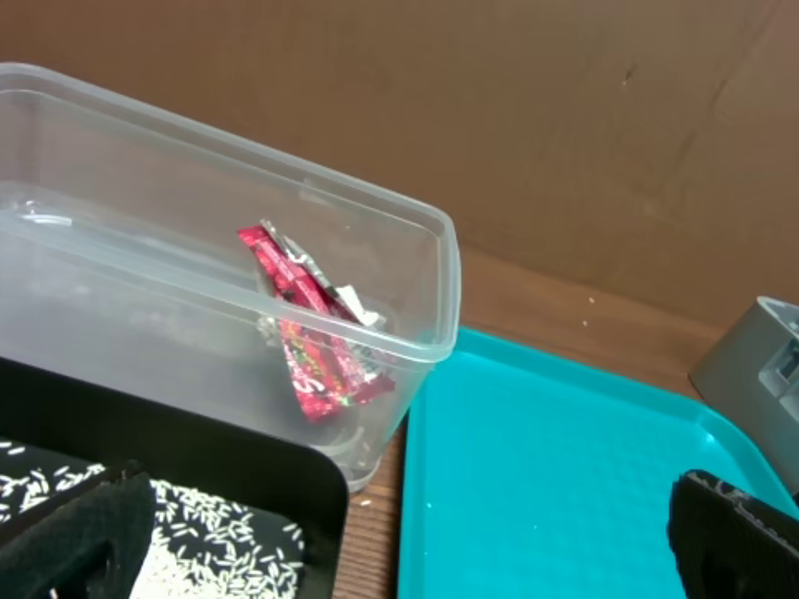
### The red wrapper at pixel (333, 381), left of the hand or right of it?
For the red wrapper at pixel (333, 381), it's left.

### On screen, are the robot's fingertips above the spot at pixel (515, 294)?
No.

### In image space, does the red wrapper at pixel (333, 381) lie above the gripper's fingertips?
Yes.

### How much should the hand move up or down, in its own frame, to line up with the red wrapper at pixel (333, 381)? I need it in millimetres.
Shift 73 millimetres down.

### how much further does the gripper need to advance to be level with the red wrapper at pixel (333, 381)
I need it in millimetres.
Close to 139 millimetres.

